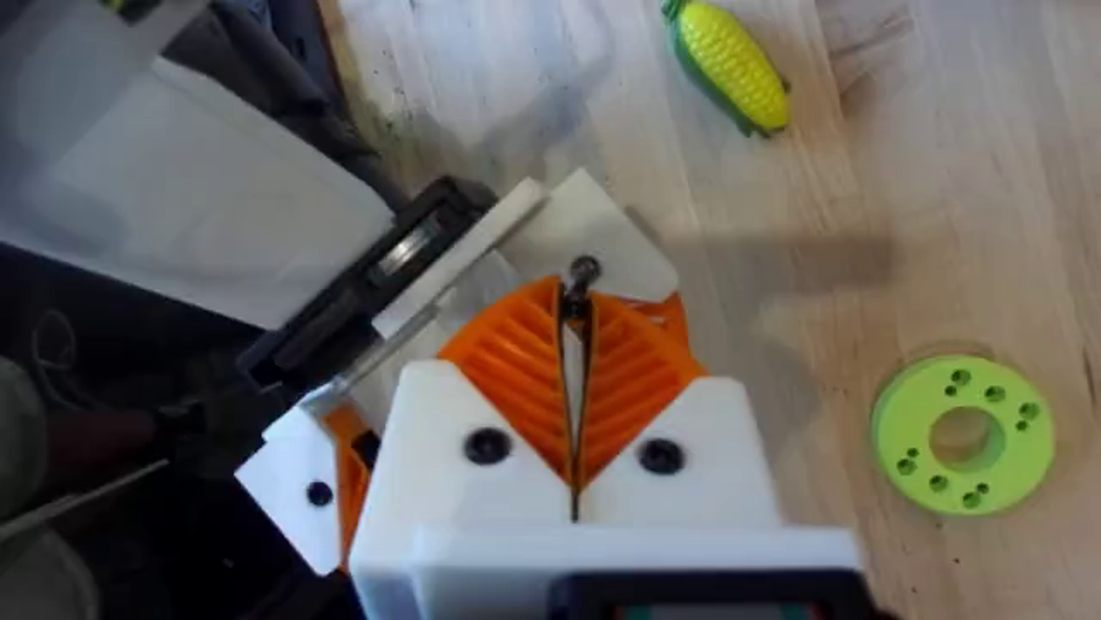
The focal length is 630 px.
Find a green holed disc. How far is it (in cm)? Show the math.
Location: (972, 481)
Edges: (963, 355), (963, 514)
Span in the image = 514 - 355 = 159 px
Physical span ~ 8.9 cm
Distance from the camera = focal length * physical span / span in the image = 630 * 8.9 / 159 = 35.3 cm
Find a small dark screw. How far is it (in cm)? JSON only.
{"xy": [659, 453], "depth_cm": 13.6}
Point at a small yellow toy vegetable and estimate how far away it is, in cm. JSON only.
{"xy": [716, 50], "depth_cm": 34.7}
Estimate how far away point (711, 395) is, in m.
0.155
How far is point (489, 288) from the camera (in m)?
0.223
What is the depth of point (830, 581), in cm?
10.2
